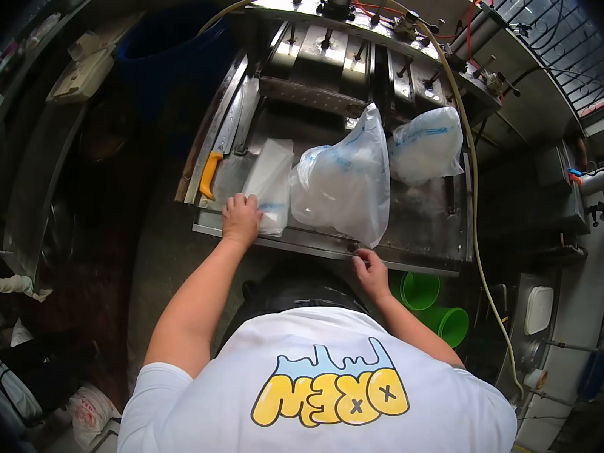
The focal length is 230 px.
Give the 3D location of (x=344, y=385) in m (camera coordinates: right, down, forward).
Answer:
(0.040, 0.151, 0.181)

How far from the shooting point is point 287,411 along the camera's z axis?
0.483 ft

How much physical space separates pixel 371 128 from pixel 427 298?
1194 mm

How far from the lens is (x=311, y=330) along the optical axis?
0.911 feet

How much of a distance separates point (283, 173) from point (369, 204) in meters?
0.340

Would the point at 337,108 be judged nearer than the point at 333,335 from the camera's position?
No

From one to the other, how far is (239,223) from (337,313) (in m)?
0.320

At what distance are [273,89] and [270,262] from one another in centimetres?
98.5

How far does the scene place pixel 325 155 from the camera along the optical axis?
16.10 inches

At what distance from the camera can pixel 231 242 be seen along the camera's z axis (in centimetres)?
50.6

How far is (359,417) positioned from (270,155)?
24.51 inches

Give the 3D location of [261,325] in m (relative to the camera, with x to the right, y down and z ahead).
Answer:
(-0.058, 0.141, 0.308)

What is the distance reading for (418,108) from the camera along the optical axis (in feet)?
2.141

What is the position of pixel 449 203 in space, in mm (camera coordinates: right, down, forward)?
(556, -91, 747)

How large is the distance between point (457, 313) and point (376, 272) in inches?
45.28

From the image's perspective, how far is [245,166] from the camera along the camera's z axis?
64.8cm

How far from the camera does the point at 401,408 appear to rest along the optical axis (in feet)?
0.487

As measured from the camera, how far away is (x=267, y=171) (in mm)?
620

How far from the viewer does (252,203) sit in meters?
0.560
